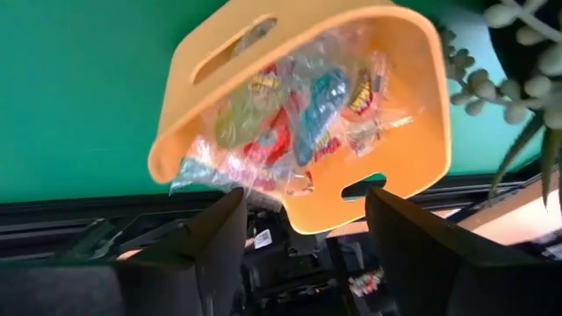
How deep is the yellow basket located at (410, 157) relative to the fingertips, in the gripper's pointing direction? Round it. It's 0.07 m.
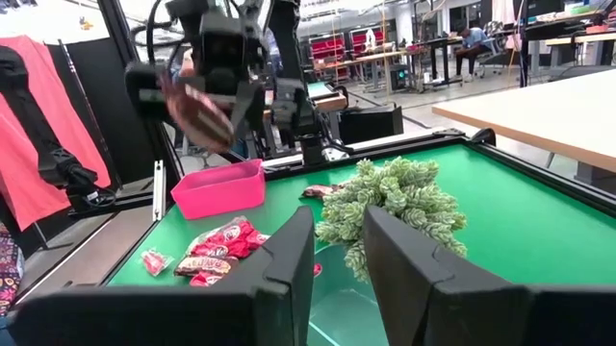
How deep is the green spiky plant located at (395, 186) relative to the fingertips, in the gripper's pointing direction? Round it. It's 0.18 m.
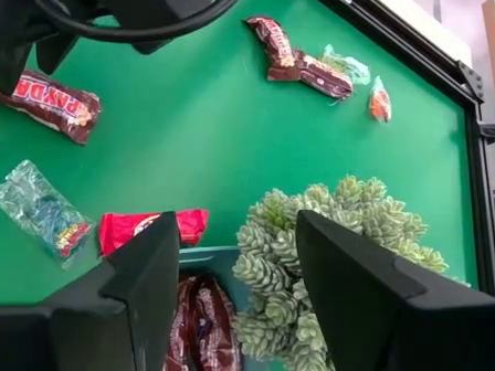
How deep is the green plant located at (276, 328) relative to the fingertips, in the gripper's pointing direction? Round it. It's 0.07 m.
